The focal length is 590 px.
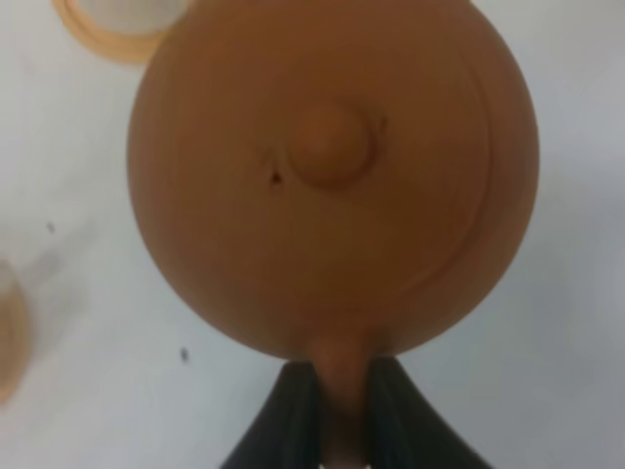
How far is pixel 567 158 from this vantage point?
26.1 centimetres

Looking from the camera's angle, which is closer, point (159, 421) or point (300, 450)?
point (300, 450)

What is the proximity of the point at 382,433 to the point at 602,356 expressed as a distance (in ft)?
0.628

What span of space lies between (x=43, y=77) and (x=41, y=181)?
0.148ft

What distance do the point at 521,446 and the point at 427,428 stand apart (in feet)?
0.580

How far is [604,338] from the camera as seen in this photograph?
25.0cm

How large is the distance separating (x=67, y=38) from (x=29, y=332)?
0.125 meters

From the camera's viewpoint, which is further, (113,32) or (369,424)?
(113,32)

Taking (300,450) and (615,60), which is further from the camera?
(615,60)

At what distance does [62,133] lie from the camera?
0.249 m

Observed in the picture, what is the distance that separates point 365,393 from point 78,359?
0.168 m

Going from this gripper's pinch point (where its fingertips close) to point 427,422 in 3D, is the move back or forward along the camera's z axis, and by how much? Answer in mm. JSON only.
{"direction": "back", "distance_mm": 30}

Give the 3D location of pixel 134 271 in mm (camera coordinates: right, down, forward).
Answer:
(-73, 14, 243)

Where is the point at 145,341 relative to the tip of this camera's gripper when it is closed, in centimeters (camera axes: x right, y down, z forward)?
(-7.1, 1.1, 12.0)

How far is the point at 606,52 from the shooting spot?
275mm

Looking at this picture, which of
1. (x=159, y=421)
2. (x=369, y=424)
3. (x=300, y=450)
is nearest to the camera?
(x=300, y=450)

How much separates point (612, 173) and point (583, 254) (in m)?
0.039

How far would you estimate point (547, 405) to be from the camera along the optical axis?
0.801ft

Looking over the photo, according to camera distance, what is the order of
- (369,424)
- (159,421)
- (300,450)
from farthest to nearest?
1. (159,421)
2. (369,424)
3. (300,450)

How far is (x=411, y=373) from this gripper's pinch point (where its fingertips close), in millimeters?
131

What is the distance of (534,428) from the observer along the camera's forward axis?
0.243 m

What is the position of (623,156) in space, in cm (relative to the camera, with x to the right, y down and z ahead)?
(13.9, -3.6, 26.3)

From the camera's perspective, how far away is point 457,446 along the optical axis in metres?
0.084

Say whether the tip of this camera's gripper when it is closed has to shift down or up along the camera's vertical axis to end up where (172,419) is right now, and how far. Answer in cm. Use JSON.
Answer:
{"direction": "down", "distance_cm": 4.2}

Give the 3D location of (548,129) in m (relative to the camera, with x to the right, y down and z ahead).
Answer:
(0.105, -0.048, 0.263)

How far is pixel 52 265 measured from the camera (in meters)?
0.241

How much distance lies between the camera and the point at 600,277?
0.255 meters
